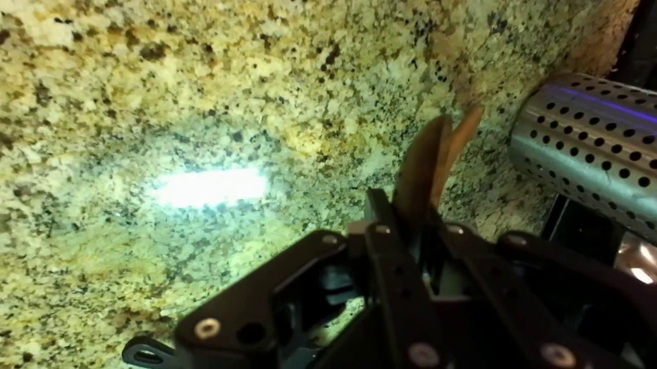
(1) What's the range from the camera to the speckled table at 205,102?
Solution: 27.3 cm
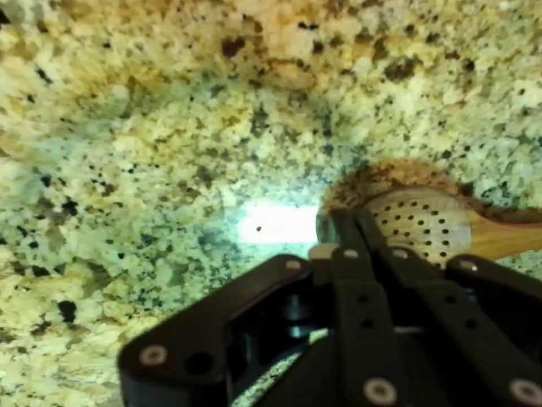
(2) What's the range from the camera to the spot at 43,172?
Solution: 19.8 cm
